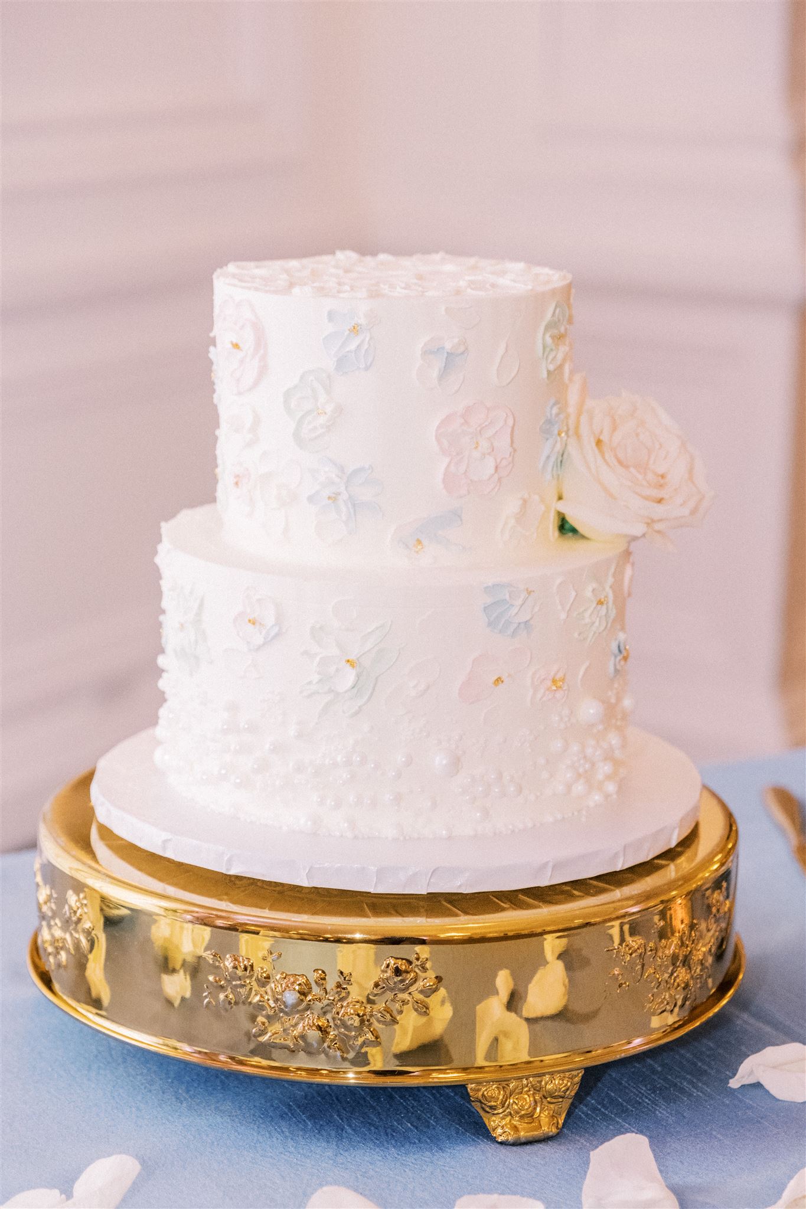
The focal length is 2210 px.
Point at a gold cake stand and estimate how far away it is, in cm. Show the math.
Position in the image: (387, 966)
Endpoints: (34, 951), (735, 986)
Apparent size = sqrt((735 - 34)^2 + (986 - 951)^2) = 702 px
Actual size: about 33.5 cm
Distance from the camera = focal length * actual size / apparent size = 2210 * 33.5 / 702 = 105.5 cm
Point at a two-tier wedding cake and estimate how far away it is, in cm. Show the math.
Position in the image: (411, 558)
Endpoints: (362, 838), (450, 258)
Apparent size = sqrt((450 - 362)^2 + (838 - 258)^2) = 587 px
Actual size: about 29.5 cm
Distance from the camera = focal length * actual size / apparent size = 2210 * 29.5 / 587 = 111.1 cm
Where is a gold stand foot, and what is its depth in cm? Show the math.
Position in the image: (525, 1105)
Endpoints: (477, 1111), (576, 1093)
Apparent size = sqrt((576 - 477)^2 + (1111 - 1093)^2) = 101 px
Actual size: about 4.7 cm
Distance from the camera = focal length * actual size / apparent size = 2210 * 4.7 / 101 = 102.8 cm
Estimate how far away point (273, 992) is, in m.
1.045
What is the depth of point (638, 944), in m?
1.070
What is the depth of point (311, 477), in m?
1.107
